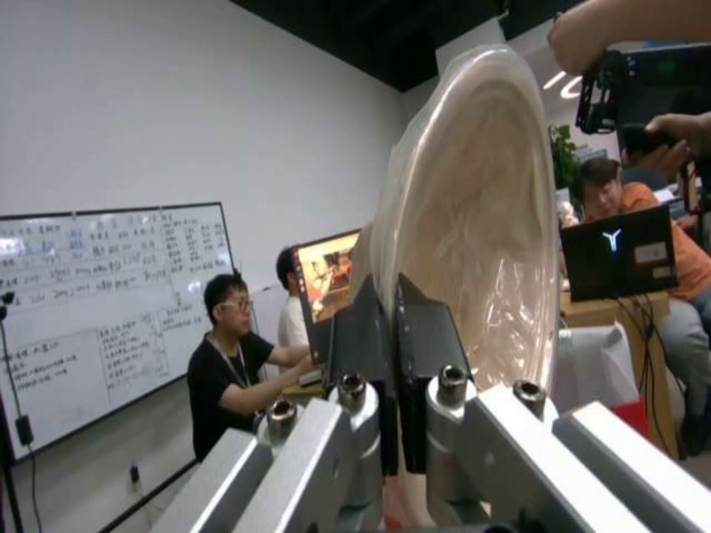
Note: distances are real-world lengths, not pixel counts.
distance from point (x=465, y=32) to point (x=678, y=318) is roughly 477 centimeters
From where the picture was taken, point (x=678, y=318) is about 167 centimeters away.
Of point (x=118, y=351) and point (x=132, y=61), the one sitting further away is point (x=132, y=61).
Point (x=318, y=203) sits 397 centimeters from the camera.
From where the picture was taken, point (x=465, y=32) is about 547 centimeters away.
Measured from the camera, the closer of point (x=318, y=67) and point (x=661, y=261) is point (x=661, y=261).
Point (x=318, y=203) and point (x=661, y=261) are 311 centimeters apart.
